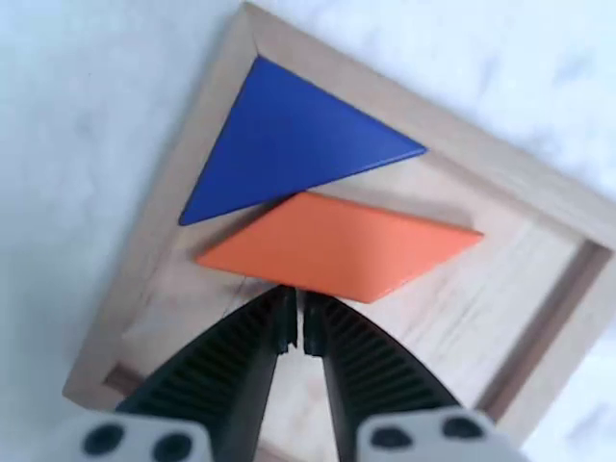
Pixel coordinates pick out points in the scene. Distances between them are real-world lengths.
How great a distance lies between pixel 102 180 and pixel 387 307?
0.095 metres

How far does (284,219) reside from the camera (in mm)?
127

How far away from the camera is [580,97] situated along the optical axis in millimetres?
121

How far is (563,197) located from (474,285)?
3.5 cm

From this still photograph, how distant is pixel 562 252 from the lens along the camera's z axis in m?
0.127

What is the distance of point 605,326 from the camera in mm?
130

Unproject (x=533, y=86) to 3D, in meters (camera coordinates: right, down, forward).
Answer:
(0.064, -0.038, 0.121)

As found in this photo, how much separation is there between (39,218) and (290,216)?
0.078 meters

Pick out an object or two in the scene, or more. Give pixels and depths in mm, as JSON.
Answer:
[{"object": "orange parallelogram", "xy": [342, 245], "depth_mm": 127}, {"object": "blue triangle", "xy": [290, 144], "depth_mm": 124}, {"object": "wooden tray", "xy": [155, 232], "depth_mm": 133}]

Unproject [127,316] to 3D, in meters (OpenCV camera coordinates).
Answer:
(-0.054, 0.029, 0.137)

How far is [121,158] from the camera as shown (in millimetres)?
131

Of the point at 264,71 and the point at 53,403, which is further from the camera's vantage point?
the point at 53,403

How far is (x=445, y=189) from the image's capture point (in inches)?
4.98

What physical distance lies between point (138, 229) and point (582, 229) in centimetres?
12.9

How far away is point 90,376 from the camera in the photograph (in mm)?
140

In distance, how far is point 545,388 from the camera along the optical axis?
0.134m

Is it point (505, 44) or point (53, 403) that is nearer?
point (505, 44)
